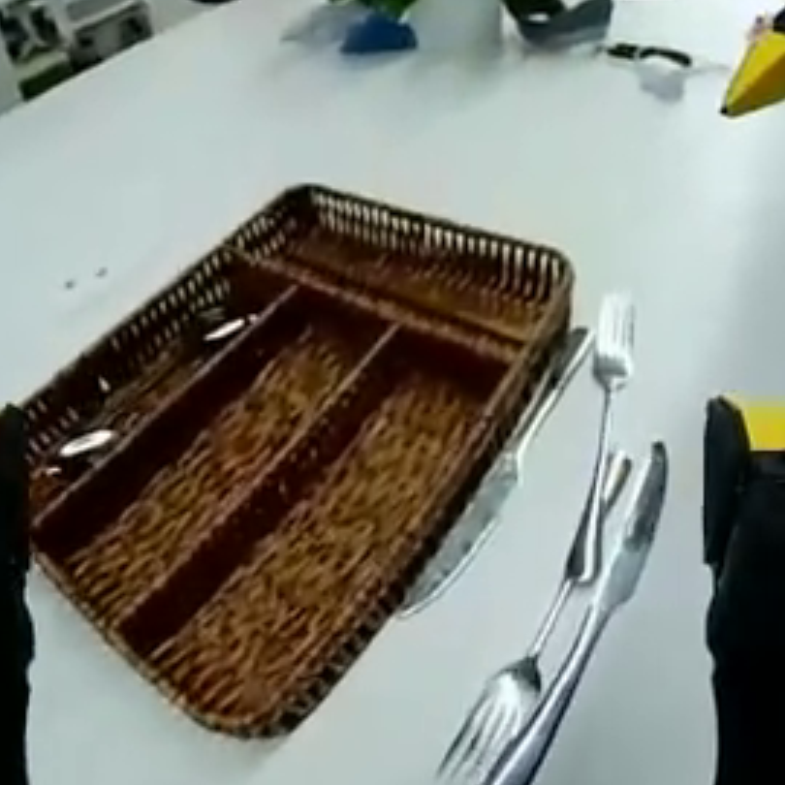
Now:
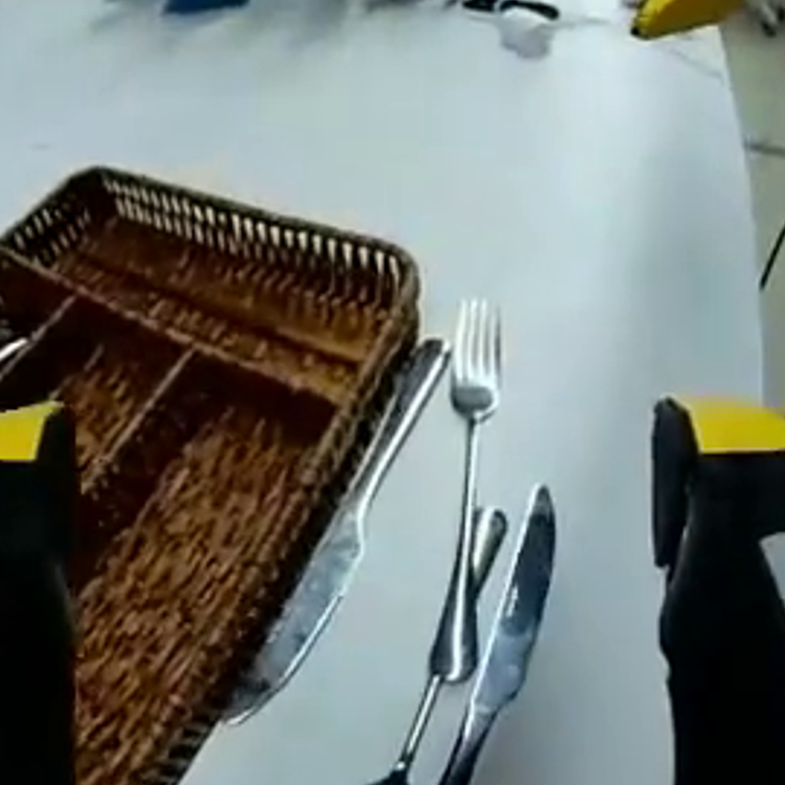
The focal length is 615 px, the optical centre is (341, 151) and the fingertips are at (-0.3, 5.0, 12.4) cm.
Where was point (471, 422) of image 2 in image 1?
[608, 390]
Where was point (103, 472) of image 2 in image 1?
[313, 423]
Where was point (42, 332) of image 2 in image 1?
[270, 311]
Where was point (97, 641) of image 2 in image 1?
[300, 550]
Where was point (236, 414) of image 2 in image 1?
[424, 378]
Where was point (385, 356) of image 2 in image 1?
[545, 335]
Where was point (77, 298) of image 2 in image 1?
[299, 285]
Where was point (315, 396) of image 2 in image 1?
[496, 361]
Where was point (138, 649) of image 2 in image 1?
[333, 556]
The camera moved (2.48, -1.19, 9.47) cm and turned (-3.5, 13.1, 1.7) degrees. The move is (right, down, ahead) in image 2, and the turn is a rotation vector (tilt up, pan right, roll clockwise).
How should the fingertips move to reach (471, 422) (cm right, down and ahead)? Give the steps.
Match in image 1: (608, 390)
Lens distortion: too large to triangulate
Depth by eye ~ 28.5 cm
Right of the camera ~ 6.5 cm
Down from the camera ~ 13.7 cm
Offset = (right, down, depth) - fingertips = (6.5, 13.7, 28.5) - (-0.3, 5.0, 12.4) = (6.8, 8.7, 16.1) cm
If I closed now, would that point be between the fingertips? no
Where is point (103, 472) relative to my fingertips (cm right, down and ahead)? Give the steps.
Match in image 1: (313, 423)
Lens distortion: too large to triangulate
Depth by eye ~ 23.2 cm
Right of the camera ~ -10.6 cm
Down from the camera ~ 14.3 cm
Offset = (right, down, depth) - fingertips = (-10.6, 14.3, 23.2) - (-0.3, 5.0, 12.4) = (-10.3, 9.3, 10.8) cm
If I closed now, would that point be between the fingertips? no
